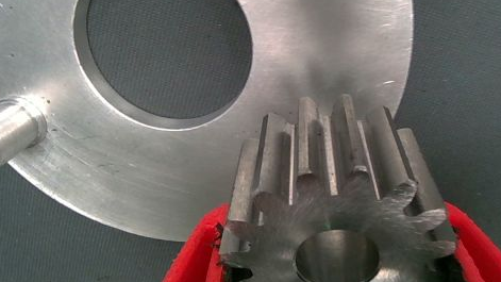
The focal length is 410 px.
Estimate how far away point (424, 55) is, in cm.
11.5
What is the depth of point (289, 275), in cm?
7.8
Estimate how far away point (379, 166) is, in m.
0.07
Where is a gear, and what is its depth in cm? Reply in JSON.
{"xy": [337, 227], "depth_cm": 7.2}
